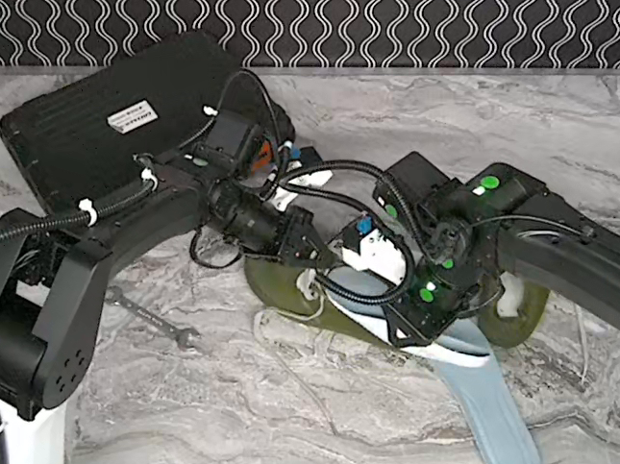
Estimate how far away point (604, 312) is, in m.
0.524
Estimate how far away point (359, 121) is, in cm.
117.3
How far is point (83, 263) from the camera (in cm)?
51.5
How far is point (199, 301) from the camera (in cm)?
96.7
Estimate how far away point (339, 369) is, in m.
0.908
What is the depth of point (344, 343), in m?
0.928
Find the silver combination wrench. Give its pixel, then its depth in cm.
(186, 335), 93.1 cm
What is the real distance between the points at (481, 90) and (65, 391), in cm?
88.4
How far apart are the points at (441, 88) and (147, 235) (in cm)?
73.2
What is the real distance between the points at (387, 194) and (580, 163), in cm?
55.4
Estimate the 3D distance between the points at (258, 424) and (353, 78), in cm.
60.0
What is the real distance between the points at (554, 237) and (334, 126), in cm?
62.9
